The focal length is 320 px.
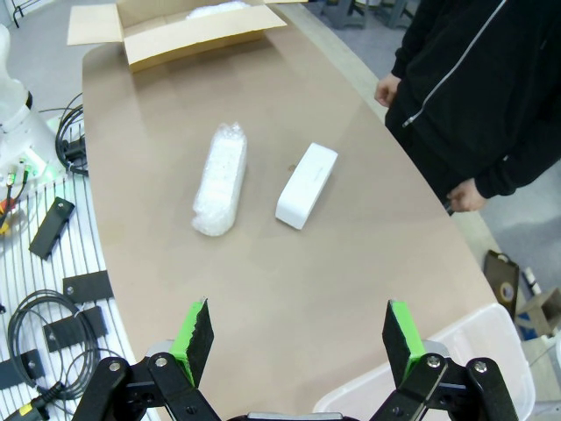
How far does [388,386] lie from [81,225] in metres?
0.695

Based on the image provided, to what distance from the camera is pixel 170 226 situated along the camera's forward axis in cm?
49.8

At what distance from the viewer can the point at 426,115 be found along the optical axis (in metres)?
0.648

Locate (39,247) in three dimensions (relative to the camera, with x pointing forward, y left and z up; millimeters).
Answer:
(575, 546, -67)

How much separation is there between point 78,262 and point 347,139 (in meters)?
0.624

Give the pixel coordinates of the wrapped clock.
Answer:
[221, 180]

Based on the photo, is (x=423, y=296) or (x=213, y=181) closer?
(x=213, y=181)

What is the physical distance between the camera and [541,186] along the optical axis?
191.9 cm

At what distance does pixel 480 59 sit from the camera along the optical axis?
0.472 m

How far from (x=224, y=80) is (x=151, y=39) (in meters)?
0.191

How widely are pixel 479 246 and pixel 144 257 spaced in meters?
1.767

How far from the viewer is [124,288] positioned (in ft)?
1.463

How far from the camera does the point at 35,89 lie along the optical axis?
1.784m

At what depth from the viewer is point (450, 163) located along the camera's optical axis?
2.129ft

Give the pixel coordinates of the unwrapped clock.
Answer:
(308,185)

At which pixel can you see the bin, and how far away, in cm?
(478, 338), 42.0 cm

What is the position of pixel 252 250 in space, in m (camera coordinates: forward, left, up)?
(0.494, 0.044, -0.050)

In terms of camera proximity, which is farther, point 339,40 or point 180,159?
point 339,40

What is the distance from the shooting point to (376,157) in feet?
1.967

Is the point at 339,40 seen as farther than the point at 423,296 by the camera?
Yes
